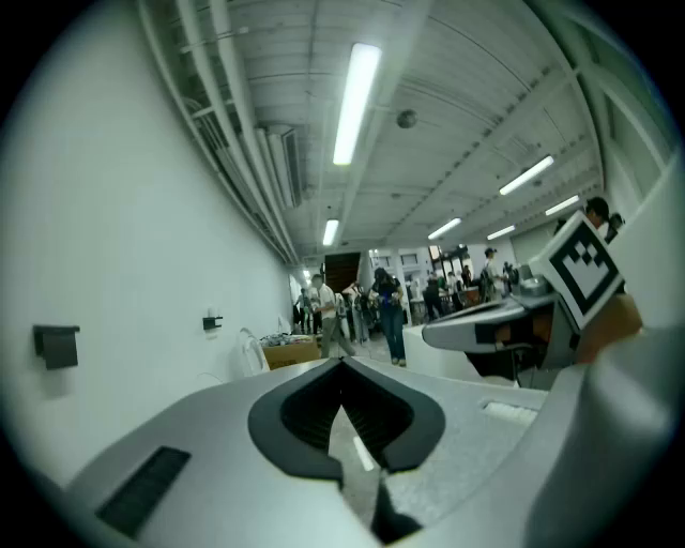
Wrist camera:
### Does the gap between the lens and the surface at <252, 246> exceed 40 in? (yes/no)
Yes

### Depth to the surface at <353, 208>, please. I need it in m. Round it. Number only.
2.99

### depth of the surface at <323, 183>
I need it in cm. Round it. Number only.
223

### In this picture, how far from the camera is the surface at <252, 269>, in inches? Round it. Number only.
88

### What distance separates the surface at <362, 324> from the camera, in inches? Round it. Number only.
147

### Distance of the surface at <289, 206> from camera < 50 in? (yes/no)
No

